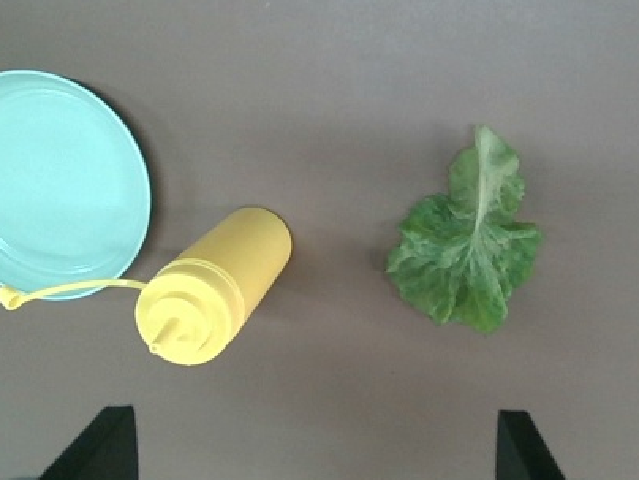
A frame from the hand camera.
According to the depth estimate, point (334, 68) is 0.48 m from the camera.
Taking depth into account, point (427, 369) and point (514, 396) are 0.08 m apart.
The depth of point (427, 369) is 0.55 m.
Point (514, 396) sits 0.54 m from the camera.
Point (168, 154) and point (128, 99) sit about 0.06 m from each other.
